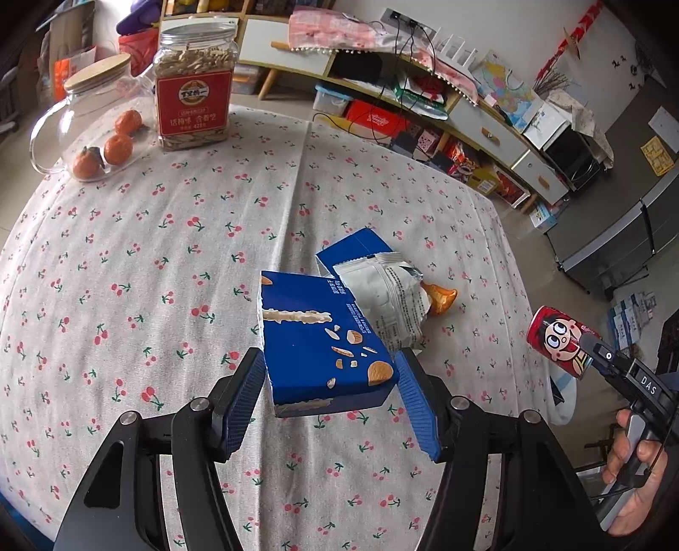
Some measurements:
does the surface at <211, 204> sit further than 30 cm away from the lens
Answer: nope
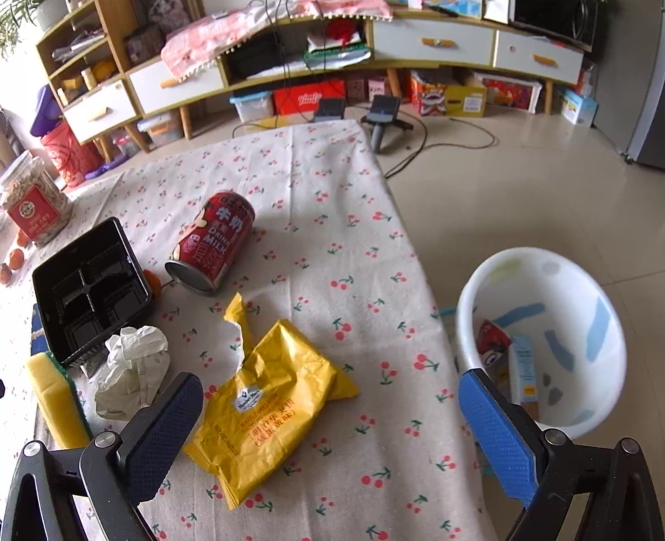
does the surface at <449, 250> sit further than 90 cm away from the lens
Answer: nope
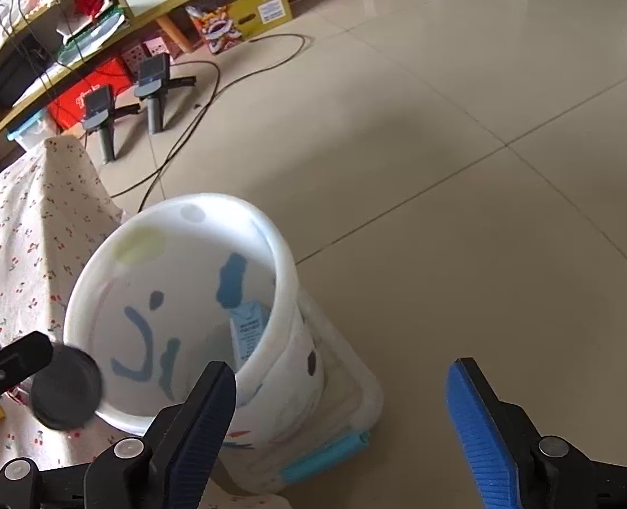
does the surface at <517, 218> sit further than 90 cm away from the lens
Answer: nope
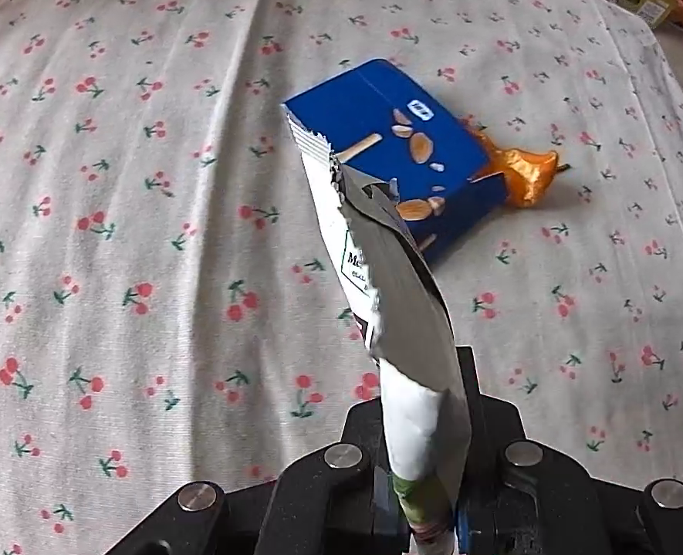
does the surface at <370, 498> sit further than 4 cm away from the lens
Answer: yep
